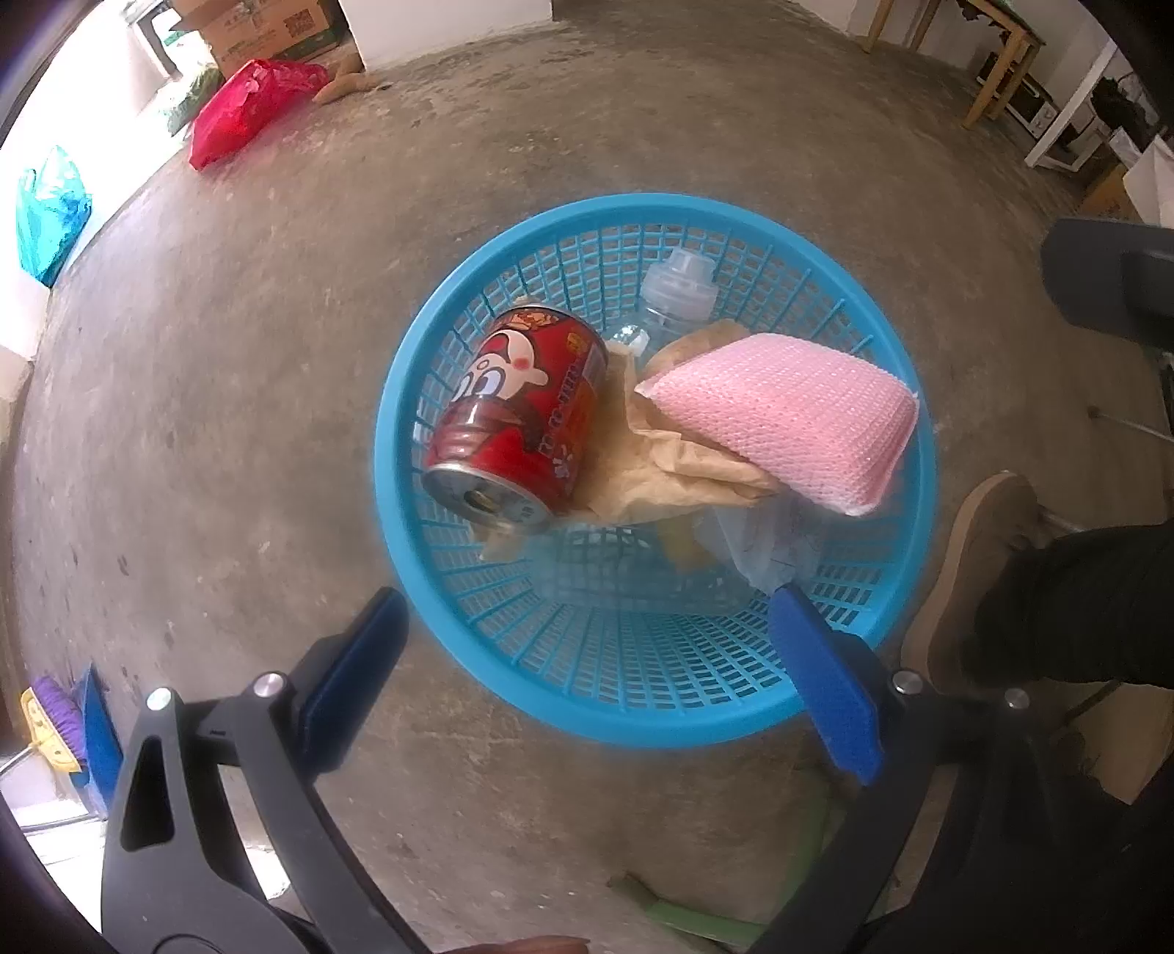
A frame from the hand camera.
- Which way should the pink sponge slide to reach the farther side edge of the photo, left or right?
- left
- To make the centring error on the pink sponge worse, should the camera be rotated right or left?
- left
